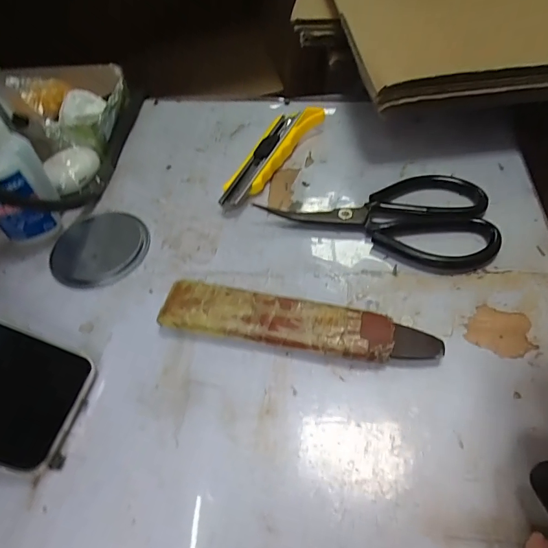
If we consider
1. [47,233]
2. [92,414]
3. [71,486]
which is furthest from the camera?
[47,233]

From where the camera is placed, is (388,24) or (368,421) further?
(388,24)

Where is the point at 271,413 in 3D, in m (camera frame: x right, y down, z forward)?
(-0.002, 0.086, 0.251)

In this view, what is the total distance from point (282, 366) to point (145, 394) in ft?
0.30

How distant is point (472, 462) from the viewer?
0.23 m

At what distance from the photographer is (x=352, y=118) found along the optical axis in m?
0.44

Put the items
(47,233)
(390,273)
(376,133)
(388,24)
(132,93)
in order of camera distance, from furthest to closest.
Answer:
(388,24) > (132,93) > (376,133) > (47,233) > (390,273)

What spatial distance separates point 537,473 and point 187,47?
3.924 feet

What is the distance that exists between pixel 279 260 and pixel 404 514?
0.614 feet

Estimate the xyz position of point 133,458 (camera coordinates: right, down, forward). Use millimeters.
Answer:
(-84, 110, 243)

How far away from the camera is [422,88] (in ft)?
1.09

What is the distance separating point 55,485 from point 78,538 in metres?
0.04

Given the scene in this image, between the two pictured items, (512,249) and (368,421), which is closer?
(368,421)

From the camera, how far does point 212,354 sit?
277 mm

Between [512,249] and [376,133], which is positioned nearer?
[512,249]

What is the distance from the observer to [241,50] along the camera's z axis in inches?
38.86

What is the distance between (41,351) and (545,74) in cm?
42.9

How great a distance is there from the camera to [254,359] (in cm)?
27.5

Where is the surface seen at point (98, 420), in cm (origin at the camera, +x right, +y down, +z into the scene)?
(-11.2, 9.3, 25.9)

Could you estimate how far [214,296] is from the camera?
28.7 centimetres

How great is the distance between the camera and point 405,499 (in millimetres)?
219

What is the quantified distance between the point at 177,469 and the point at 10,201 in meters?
0.24

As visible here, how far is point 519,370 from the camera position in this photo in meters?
0.26
